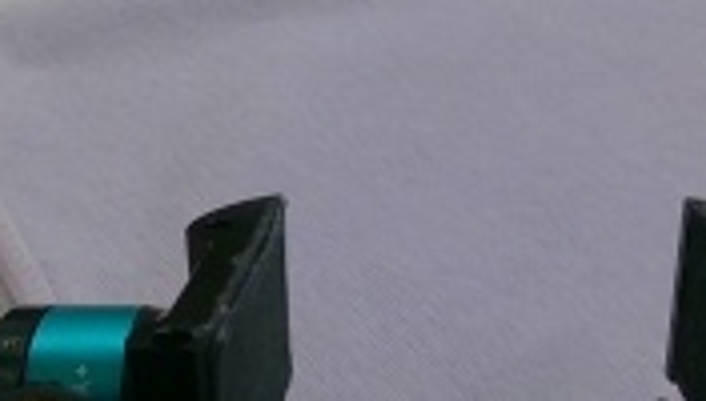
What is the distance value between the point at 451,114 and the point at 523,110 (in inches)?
0.84

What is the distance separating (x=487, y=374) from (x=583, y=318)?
29 mm

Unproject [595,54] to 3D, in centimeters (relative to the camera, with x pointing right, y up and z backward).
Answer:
(7.4, 4.5, -26.4)

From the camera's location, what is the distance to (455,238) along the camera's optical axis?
0.670 ft

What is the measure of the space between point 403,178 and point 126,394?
0.146 m

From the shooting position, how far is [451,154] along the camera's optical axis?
0.736ft

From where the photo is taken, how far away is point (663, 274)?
0.669ft

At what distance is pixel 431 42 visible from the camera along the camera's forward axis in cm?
25.8

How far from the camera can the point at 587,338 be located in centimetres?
18.8

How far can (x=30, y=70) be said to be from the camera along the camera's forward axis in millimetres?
228

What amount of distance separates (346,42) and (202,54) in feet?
0.136

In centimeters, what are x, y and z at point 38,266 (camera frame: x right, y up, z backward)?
(-6.6, -1.4, -18.5)

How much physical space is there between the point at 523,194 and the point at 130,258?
0.314 ft

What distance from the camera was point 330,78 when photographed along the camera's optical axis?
24.0cm

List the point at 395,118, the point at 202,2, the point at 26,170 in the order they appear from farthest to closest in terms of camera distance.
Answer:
the point at 202,2 > the point at 395,118 > the point at 26,170

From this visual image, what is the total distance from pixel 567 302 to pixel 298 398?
0.216 feet

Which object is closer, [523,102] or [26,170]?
[26,170]

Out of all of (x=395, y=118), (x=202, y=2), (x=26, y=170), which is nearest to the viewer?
(x=26, y=170)

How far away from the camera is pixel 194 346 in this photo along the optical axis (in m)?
0.073

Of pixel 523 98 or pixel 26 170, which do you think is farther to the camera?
pixel 523 98

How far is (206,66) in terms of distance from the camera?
0.780 ft

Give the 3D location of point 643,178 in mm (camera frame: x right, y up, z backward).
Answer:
(77, 6, -227)
